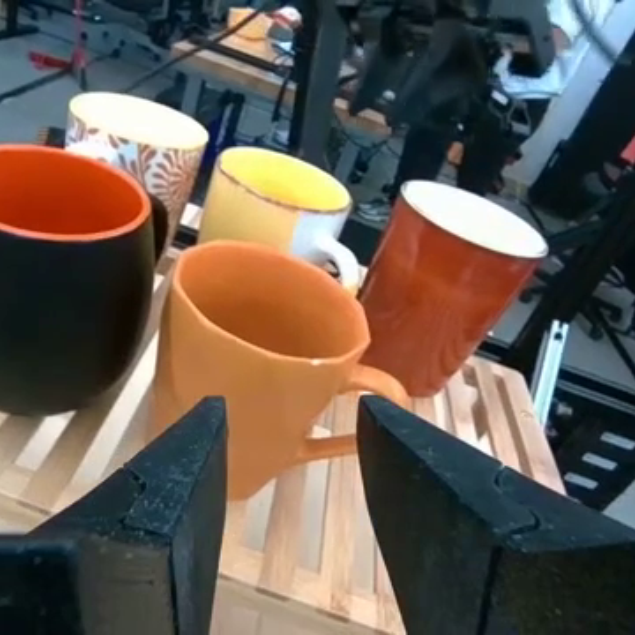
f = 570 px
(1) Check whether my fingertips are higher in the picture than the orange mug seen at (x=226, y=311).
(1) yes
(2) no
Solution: (2) no
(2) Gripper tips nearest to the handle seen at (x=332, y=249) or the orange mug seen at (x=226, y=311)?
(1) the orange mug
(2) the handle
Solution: (1) the orange mug
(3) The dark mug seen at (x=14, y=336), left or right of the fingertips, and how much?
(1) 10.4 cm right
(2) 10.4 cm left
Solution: (2) 10.4 cm left
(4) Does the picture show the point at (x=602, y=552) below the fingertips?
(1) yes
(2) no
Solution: (1) yes
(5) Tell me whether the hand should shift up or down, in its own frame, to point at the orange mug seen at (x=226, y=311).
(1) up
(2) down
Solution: (2) down
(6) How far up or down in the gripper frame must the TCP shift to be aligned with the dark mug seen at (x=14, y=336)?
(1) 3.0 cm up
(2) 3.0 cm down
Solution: (2) 3.0 cm down
